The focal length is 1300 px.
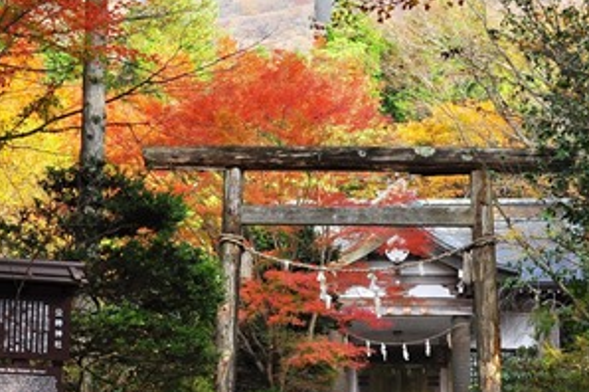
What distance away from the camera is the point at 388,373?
29.0m

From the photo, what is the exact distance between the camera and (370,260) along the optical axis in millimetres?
26130

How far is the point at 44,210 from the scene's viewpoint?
39.6ft

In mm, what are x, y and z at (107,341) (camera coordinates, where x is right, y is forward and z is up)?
(-1647, 11448, -1282)

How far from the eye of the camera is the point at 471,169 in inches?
625

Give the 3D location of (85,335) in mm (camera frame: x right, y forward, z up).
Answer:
(-1854, 11529, -1239)

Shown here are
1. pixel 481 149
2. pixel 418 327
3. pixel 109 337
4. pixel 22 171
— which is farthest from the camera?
pixel 418 327

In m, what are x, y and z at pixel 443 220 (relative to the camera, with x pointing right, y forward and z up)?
(1.84, 16.25, -0.30)

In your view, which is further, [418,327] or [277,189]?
[418,327]

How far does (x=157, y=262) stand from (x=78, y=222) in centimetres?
84

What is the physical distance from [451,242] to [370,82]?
5551mm

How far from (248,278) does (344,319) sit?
4.03 metres

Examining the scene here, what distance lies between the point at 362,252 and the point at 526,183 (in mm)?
8938

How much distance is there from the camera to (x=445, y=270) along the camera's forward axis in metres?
26.5

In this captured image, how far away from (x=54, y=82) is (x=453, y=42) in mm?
4863

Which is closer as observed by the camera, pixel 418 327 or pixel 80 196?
pixel 80 196

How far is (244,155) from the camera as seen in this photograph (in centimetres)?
1577

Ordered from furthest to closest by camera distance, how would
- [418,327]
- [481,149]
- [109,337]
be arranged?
1. [418,327]
2. [481,149]
3. [109,337]

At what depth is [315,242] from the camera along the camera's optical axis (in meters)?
21.9

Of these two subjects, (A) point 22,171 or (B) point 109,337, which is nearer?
(B) point 109,337

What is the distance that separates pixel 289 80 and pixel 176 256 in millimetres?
9349

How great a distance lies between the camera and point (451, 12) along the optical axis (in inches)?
715

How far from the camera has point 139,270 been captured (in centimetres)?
1195
